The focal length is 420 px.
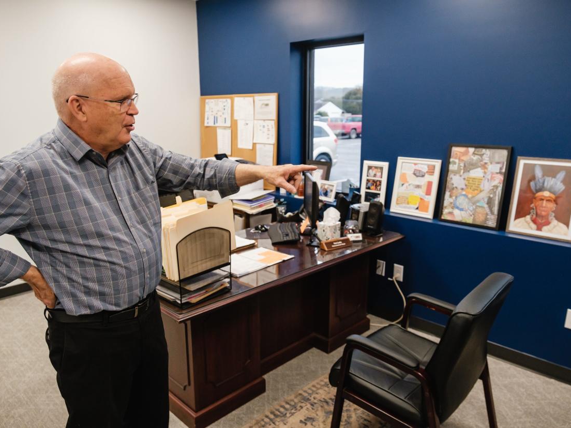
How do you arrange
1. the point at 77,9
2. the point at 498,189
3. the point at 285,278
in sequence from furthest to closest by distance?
the point at 77,9 → the point at 498,189 → the point at 285,278

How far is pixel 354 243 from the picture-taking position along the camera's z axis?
2723 mm

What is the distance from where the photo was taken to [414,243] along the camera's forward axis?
301 cm

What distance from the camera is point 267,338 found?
2.60m

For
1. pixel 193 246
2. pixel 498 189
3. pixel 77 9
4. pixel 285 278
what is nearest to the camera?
pixel 193 246

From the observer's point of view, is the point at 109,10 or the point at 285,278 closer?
the point at 285,278

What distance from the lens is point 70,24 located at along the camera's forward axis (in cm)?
373

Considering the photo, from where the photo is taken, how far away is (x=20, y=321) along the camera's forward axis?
329 cm

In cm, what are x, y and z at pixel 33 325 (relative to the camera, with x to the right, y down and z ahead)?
(-189, 84, 322)

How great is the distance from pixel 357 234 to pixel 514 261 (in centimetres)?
96

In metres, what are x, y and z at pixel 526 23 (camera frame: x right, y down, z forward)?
(1.39, -1.10, 2.43)

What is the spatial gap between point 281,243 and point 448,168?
4.04ft

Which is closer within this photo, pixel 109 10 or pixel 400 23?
pixel 400 23

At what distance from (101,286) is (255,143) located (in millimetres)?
2869

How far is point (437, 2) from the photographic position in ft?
8.96

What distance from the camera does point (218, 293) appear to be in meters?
1.95

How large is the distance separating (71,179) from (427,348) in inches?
65.3

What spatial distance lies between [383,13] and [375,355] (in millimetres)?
2428

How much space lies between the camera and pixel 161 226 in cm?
174

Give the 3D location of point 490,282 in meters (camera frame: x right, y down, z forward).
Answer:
(0.77, 0.26, 1.59)

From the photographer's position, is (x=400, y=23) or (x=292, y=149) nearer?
(x=400, y=23)

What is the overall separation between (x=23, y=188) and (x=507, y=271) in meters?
2.57

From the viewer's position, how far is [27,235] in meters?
1.33
